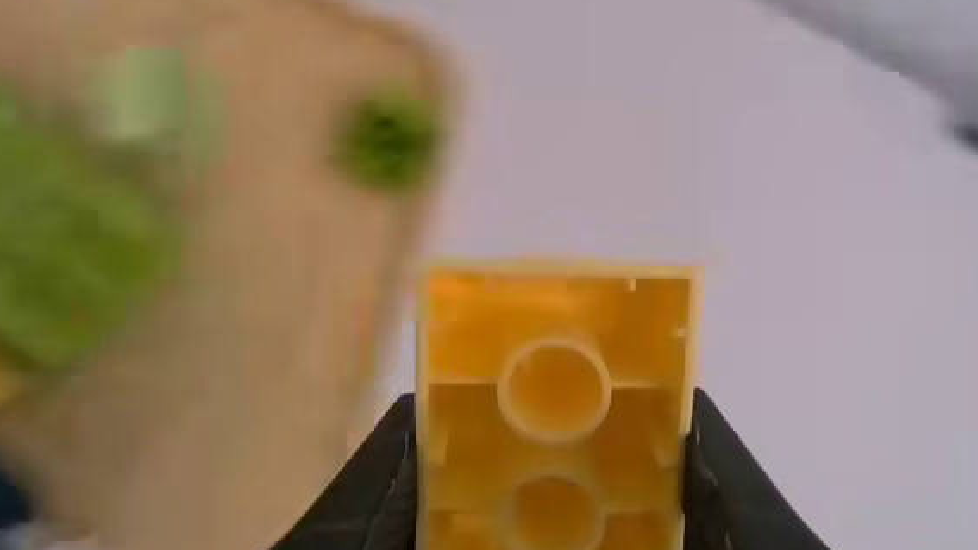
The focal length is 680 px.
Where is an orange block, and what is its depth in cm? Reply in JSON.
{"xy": [552, 443], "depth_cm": 7.6}
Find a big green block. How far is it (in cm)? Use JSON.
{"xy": [49, 235], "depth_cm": 19.9}
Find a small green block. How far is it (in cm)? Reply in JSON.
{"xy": [387, 140], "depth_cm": 27.1}
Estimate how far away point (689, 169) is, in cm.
33.0
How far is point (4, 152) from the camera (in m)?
0.20
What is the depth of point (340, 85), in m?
0.27
